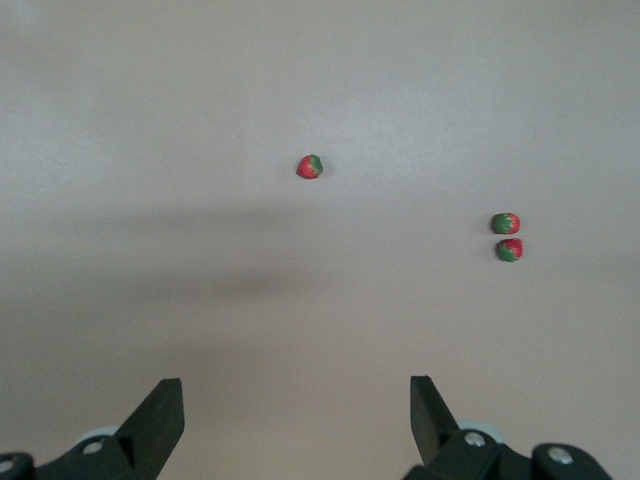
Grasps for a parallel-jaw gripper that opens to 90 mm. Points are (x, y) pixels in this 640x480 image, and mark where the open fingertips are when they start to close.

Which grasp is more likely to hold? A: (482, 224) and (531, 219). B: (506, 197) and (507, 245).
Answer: A

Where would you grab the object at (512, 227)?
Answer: [[489, 223], [524, 223]]

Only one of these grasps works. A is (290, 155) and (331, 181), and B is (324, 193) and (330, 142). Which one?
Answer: A

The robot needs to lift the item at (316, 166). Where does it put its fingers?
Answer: [[299, 184], [322, 152]]

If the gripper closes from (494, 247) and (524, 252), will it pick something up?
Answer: Yes

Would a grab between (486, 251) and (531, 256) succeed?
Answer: Yes

